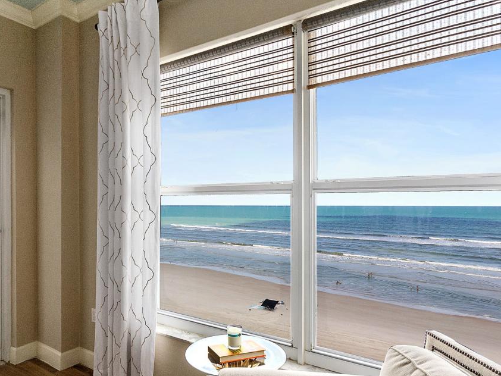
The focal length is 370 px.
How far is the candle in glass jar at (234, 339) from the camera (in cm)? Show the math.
Edges: (234, 325), (234, 350)
Physical span ≈ 11.4 cm
Span in pixels = 350 − 325 = 25 px
Distance = focal length × physical span / span in pixels = 370 × 11.4 / 25 = 168.7 cm
